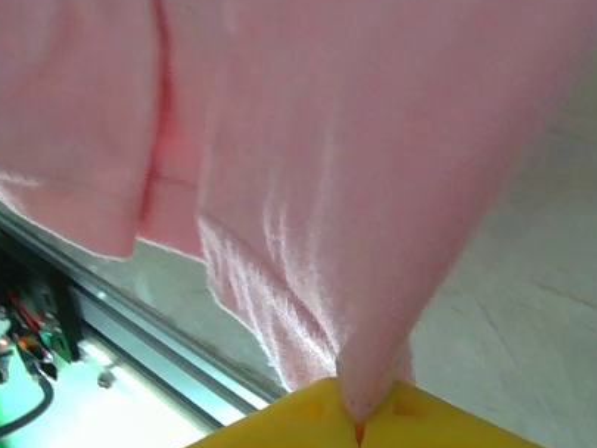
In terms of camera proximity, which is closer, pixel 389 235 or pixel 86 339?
pixel 389 235

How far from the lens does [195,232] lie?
0.20m

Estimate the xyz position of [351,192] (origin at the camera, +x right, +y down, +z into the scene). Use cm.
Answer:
(1.3, -0.8, 14.1)

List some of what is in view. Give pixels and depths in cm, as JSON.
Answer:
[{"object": "tee", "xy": [329, 59], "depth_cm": 13.9}]

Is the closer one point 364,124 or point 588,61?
point 588,61

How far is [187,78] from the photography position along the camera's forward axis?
181mm

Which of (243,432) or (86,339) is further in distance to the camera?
(86,339)

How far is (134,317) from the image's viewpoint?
306 millimetres

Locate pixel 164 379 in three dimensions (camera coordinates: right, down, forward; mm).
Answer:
(-69, 81, 313)

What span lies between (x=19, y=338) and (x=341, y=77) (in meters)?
0.38

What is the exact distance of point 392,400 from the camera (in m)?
0.08

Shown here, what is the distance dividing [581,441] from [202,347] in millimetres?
168

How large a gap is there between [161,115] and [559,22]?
5.15 inches

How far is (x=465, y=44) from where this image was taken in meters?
0.11

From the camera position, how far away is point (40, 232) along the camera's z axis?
35.7 centimetres

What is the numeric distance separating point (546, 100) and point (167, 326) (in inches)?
8.56

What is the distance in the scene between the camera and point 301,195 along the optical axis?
15.5 centimetres

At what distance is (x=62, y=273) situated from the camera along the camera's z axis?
360mm
